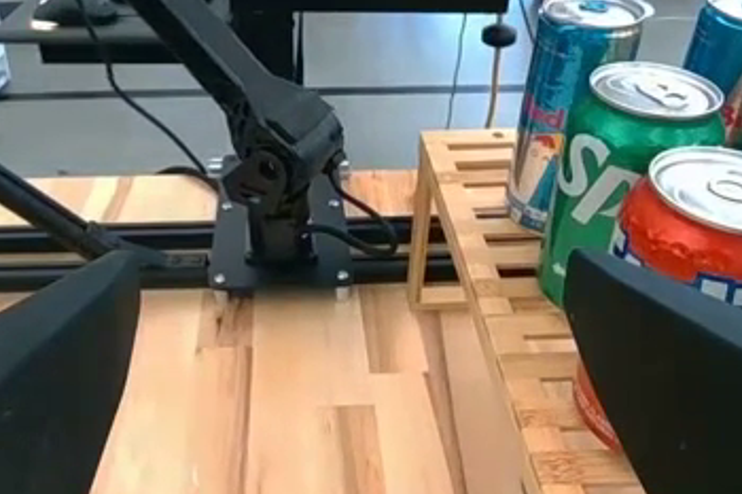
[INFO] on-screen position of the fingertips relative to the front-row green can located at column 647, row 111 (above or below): Below.
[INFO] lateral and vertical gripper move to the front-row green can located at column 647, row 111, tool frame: 13.4 cm to the right, then 2.5 cm down.
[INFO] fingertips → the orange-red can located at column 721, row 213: 17.2 cm.
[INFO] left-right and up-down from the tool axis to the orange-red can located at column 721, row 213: 12.9 cm to the right, then 4.0 cm down.
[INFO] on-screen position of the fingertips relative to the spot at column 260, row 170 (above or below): Below.
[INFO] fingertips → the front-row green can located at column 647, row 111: 22.0 cm.
